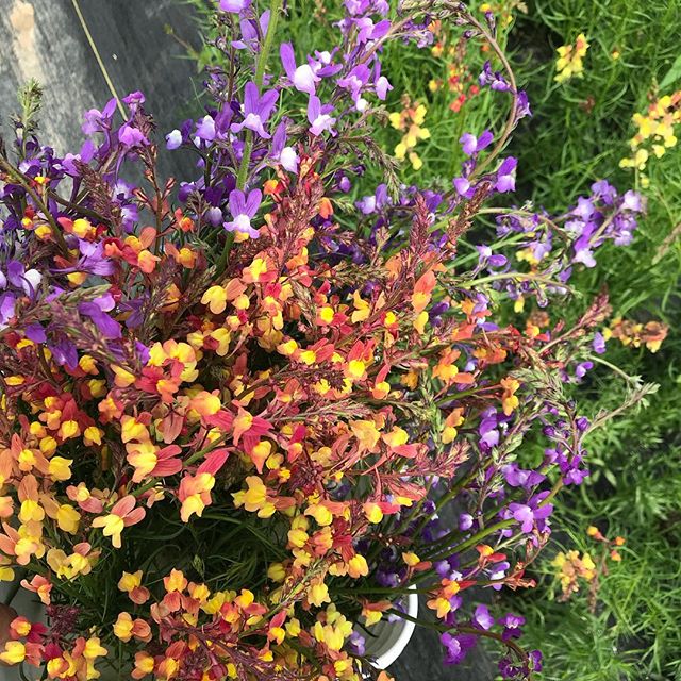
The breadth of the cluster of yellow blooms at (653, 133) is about 0.04 meters.
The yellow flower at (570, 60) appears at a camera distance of 1.08 meters.
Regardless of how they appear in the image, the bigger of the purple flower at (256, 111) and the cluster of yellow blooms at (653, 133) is the cluster of yellow blooms.
